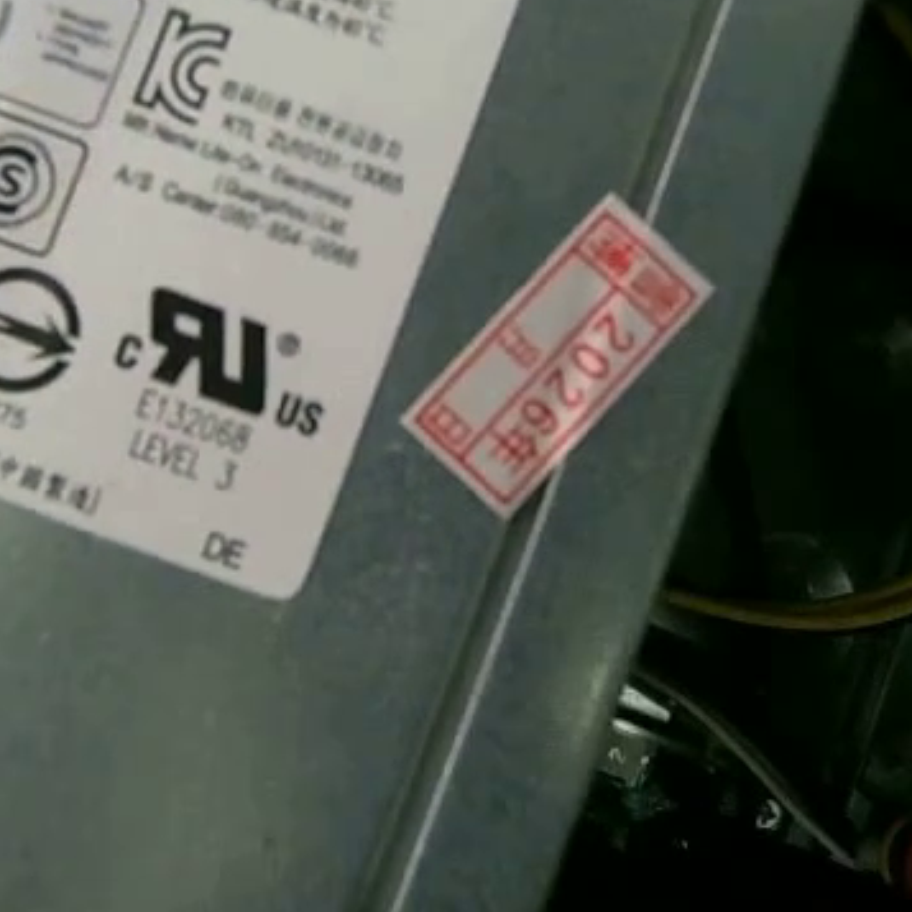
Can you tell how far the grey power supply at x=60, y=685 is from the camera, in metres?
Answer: It's 0.047 metres away.
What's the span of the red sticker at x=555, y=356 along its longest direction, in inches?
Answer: 0.6 inches, roughly.
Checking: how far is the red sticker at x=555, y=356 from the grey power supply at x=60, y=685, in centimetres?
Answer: They're about 2.8 centimetres apart.
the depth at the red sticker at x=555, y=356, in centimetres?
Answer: Close to 4.9 centimetres.
